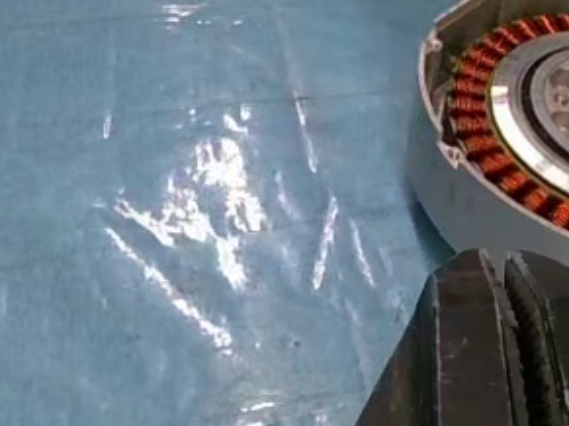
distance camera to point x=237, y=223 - 0.180 m
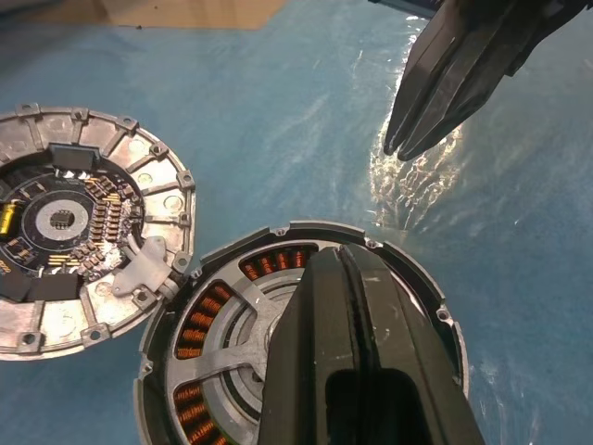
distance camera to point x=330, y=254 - 0.093 m
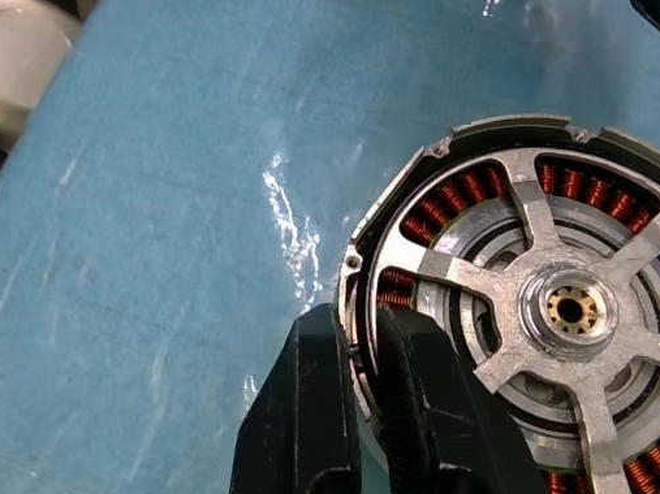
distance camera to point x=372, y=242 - 0.108 m
